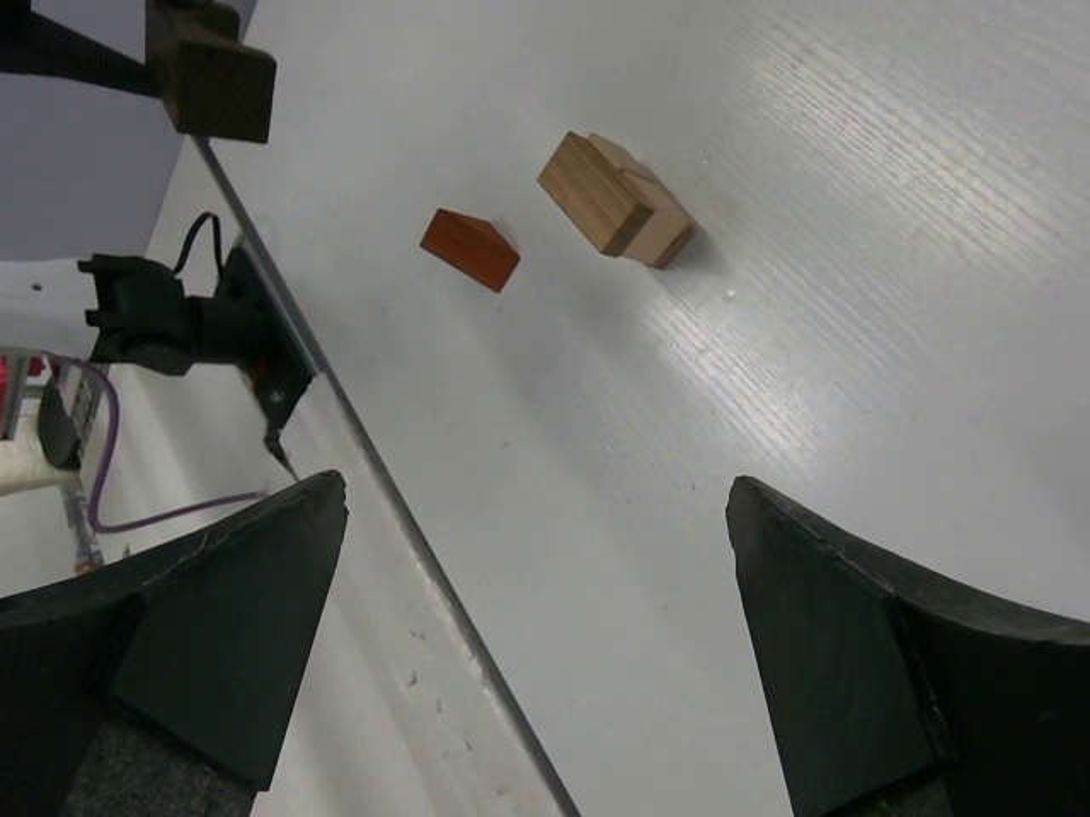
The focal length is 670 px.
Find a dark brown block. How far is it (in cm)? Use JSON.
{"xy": [467, 242], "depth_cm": 42.0}
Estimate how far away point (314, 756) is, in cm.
60.9
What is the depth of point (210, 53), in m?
0.213
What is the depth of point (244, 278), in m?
0.651
